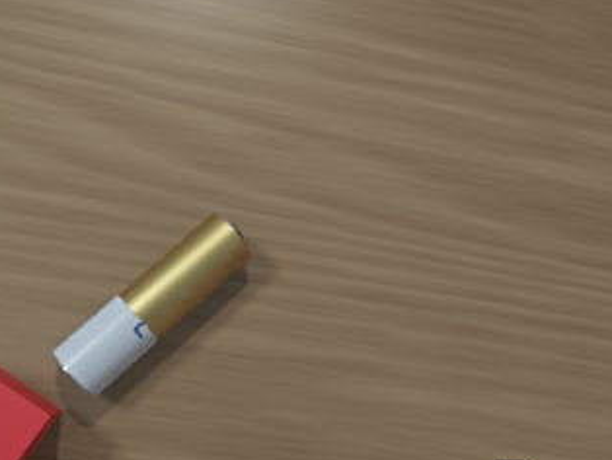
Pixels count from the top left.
the spot at pixel <371, 271> to the spot at pixel <336, 421> straight line (cm)	4
range the spot at pixel <318, 178> to the battery near <153, 305> (cm)	6
camera-to-battery near <153, 305> distance (cm)	19
range the spot at pixel <564, 129> to the spot at pixel <583, 404> (cm)	8
the spot at pixel <583, 404> camera depth (cm)	21
